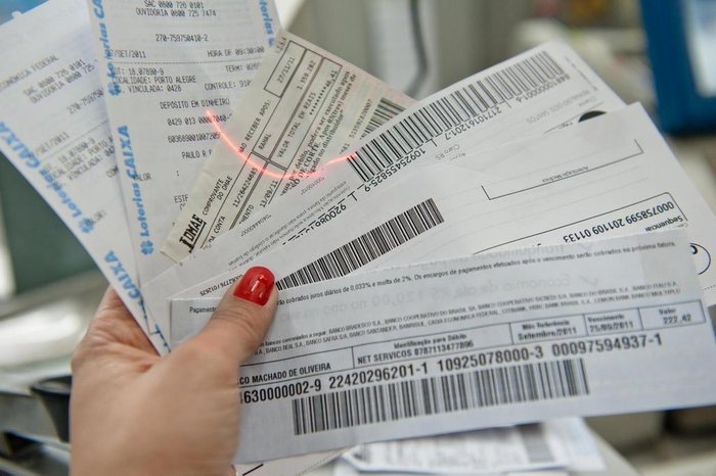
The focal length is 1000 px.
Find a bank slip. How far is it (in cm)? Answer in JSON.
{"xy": [409, 145], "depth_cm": 38.2}
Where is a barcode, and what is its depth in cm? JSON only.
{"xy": [439, 395], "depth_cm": 35.8}
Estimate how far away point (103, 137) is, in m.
0.374
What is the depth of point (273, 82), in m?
0.383
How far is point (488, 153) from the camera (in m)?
0.373
